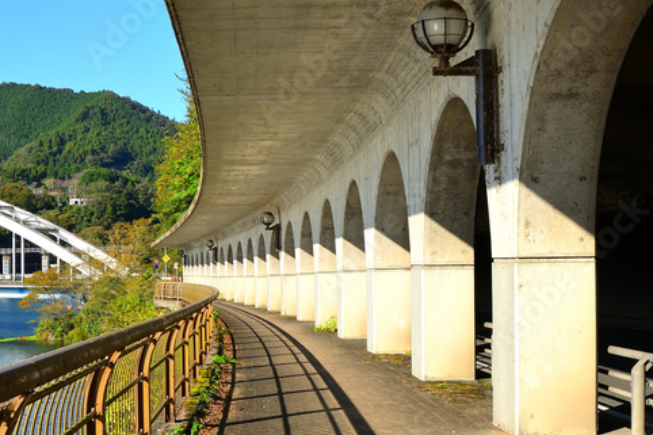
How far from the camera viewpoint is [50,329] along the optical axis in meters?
42.4

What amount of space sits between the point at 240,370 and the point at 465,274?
13.5 feet

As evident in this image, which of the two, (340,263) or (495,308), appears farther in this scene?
(340,263)

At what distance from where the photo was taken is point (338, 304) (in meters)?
22.9

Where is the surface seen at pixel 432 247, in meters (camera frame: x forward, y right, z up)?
(12.78, 1.50, -0.43)

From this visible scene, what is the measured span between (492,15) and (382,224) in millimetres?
8072

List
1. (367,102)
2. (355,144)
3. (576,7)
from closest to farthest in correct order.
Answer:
(576,7) < (367,102) < (355,144)

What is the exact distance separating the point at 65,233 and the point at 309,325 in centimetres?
4439

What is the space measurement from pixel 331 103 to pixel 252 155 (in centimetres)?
628

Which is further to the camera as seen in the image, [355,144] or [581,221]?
[355,144]

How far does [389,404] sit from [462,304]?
102 inches

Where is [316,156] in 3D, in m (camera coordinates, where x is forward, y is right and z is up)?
(22.54, -0.28, 1.54)

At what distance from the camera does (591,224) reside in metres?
8.55

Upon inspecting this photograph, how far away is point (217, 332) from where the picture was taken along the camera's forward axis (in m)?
19.4

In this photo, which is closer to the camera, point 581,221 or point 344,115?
point 581,221

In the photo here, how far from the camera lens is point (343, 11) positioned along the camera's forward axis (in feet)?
34.5

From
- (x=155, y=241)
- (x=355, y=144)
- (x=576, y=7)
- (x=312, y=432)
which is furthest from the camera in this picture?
(x=155, y=241)

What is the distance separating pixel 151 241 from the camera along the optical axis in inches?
1667

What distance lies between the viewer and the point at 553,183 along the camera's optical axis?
848 cm

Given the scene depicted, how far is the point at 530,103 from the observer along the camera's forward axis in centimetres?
814

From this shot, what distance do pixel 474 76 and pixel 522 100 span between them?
1.57 metres

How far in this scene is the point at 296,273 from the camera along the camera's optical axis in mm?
32006

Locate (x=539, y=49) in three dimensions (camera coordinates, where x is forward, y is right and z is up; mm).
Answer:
(7743, 1789, 1414)
